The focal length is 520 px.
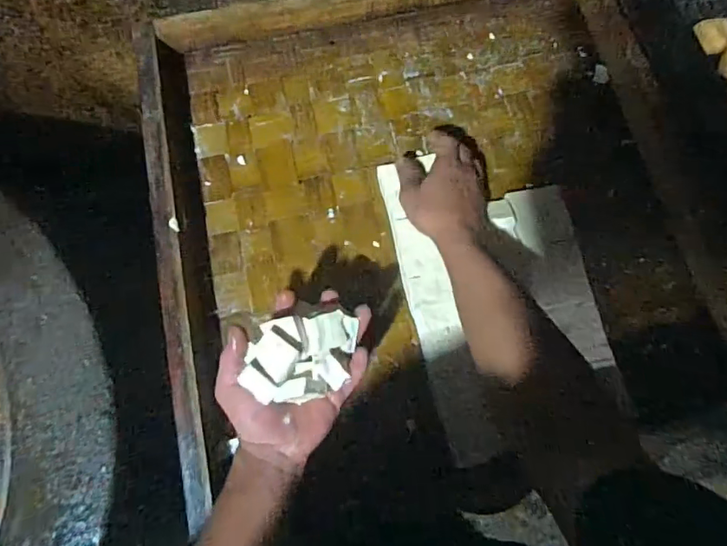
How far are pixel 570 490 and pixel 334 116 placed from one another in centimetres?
46.8

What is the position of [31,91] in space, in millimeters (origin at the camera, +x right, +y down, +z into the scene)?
(-679, -378, 1057)

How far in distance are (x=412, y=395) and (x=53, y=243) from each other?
2.013 ft

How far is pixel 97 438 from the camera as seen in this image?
755mm

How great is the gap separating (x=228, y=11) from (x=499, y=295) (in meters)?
0.465

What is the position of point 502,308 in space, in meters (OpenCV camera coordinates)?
(0.125, 0.029, 0.471)

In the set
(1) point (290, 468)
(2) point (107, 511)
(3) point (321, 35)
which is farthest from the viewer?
(2) point (107, 511)

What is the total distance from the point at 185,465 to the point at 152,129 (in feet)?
1.145

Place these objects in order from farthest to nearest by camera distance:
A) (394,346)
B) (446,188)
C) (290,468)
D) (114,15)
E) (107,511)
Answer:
1. (114,15)
2. (107,511)
3. (394,346)
4. (446,188)
5. (290,468)

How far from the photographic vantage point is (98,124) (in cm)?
116.8

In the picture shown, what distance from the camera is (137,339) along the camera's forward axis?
0.797 meters

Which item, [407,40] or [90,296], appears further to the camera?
[90,296]

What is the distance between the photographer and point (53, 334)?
2.584 feet

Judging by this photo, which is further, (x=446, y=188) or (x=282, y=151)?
(x=282, y=151)

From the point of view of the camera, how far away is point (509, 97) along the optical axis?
0.647 m

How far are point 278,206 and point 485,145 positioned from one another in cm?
27.0

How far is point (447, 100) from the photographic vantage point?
640 mm

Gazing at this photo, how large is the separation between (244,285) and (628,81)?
535mm

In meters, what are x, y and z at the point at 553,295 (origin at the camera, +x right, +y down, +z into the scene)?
(0.212, 0.022, 0.580)

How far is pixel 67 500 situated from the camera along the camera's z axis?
0.730 metres

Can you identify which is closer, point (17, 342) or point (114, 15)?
point (17, 342)

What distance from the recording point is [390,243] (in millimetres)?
606

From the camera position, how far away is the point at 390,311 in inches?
23.55
